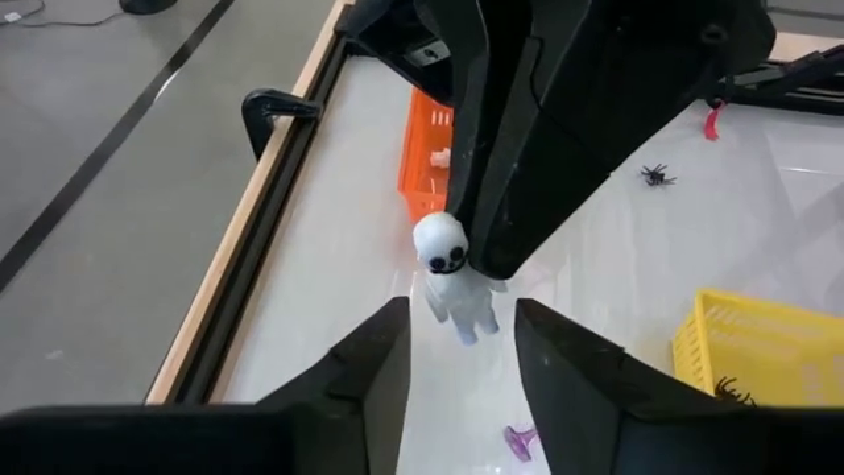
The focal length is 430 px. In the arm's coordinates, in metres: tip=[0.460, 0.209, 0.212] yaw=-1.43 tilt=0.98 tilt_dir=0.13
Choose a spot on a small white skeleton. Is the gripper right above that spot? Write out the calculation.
Small white skeleton: at (458, 289)
Going straight down, the gripper lands at: (465, 316)
Error right in the image ≈ -0.003 m
Error up in the image ≈ 0.000 m
Image right, in the arm's axes = (cos(yaw), sin(yaw)) = (cos(-1.43), sin(-1.43)) = (0.140, -0.990)
Image up, in the arm's axes = (-sin(yaw), cos(yaw)) = (0.990, 0.140)
Move = error right * image right + error up * image up = -0.003 * (0.140, -0.990) + 0.000 * (0.990, 0.140) = (0.000, 0.003) m
Target = tip + move = (0.460, 0.209) + (0.000, 0.003) = (0.460, 0.212) m
Length of the move = sqrt(0.000^2 + 0.003^2) = 0.003 m
Lined up (within 0.02 m)? 0.003 < 0.02, so yes
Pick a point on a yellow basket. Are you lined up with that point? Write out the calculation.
Yellow basket: at (757, 348)
Going straight down, the gripper lands at: (465, 316)
Error right in the image ≈ 0.243 m
Error up in the image ≈ 0.076 m, after correcting for the viewing angle (in raw pixels, the point is below the landing spot)
Image right, in the arm's axes = (cos(yaw), sin(yaw)) = (cos(-1.43), sin(-1.43)) = (0.140, -0.990)
Image up, in the arm's axes = (-sin(yaw), cos(yaw)) = (0.990, 0.140)
Move = error right * image right + error up * image up = 0.243 * (0.140, -0.990) + 0.076 * (0.990, 0.140) = (0.109, -0.230) m
Target = tip + move = (0.460, 0.209) + (0.109, -0.230) = (0.569, -0.021) m
Length of the move = sqrt(0.109^2 + (-0.230)^2) = 0.255 m
Lined up (within 0.02 m)? 0.255 >= 0.02, so no
